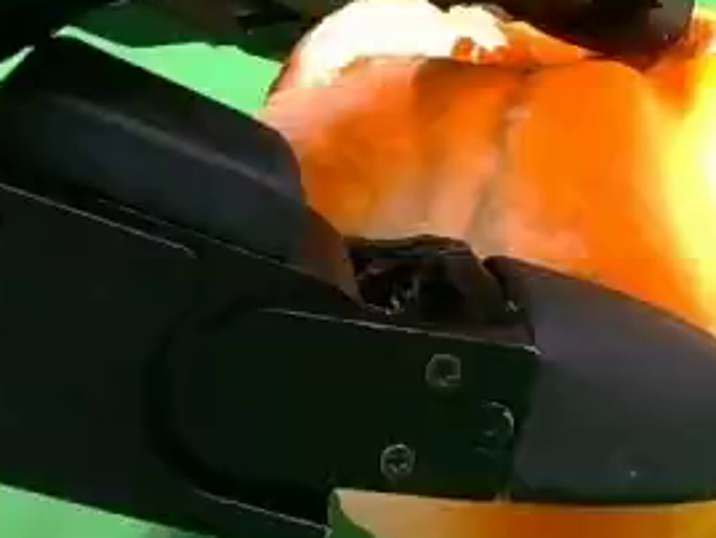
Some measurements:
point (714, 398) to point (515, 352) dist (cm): 2.6
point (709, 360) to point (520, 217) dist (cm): 3.1
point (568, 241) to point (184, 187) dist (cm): 5.3
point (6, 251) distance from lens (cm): 8.5
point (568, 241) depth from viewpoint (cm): 12.7
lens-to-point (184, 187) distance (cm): 9.2
